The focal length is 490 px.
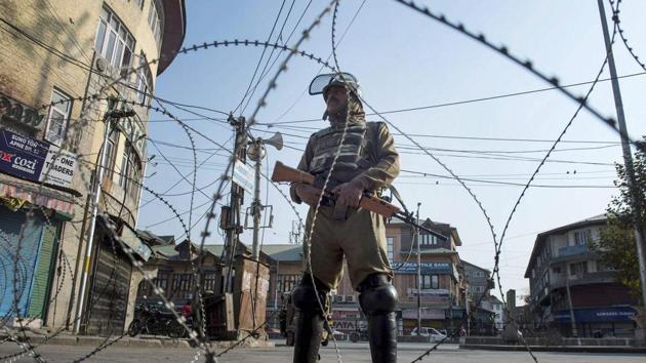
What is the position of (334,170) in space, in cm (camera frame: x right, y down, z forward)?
(8, -7, 310)

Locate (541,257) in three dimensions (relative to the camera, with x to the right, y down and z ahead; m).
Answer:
(26.59, 9.28, 58.97)

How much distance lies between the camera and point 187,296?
4481 cm

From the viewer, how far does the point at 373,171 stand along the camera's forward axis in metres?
2.87

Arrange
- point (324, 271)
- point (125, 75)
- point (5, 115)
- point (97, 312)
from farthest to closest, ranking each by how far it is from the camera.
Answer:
point (97, 312) > point (5, 115) > point (324, 271) > point (125, 75)

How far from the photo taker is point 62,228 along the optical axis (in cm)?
1224

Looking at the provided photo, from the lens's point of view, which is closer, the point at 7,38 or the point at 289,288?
the point at 7,38

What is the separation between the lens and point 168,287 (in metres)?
46.2

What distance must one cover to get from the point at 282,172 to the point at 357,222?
1.89 ft

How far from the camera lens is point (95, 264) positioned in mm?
13773

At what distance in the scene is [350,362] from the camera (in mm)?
5977

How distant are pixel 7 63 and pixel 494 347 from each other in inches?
656

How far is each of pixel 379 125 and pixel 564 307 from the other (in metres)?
51.9

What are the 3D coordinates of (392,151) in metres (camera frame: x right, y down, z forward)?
(0.44, -0.19, 3.10)

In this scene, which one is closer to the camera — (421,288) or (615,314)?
(615,314)

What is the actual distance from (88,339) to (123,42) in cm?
1065

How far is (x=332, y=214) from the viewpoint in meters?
2.89

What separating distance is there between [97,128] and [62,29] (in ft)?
8.89

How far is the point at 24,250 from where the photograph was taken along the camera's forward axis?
11.2 meters

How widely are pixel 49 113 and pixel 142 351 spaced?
8.08 metres

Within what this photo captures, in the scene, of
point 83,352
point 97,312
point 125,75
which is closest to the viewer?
point 125,75

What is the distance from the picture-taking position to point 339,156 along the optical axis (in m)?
3.12

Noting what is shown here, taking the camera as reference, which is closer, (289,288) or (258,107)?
(258,107)
